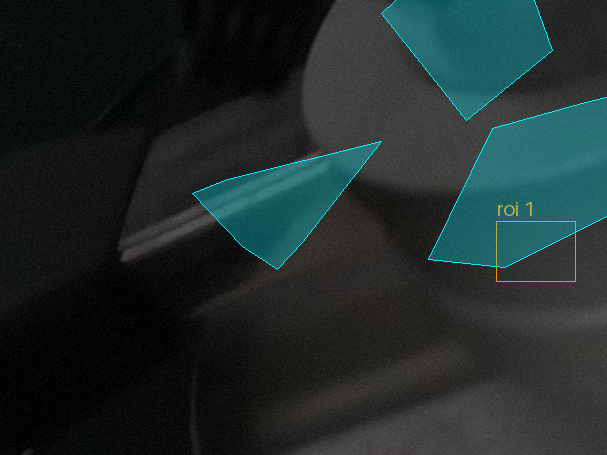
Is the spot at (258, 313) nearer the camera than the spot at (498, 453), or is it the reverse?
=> the spot at (498, 453)
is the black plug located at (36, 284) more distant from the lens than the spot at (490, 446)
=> yep
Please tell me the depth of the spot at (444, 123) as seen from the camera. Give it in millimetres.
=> 143 millimetres
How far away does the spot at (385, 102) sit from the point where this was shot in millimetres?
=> 152 millimetres
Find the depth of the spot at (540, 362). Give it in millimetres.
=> 145 millimetres
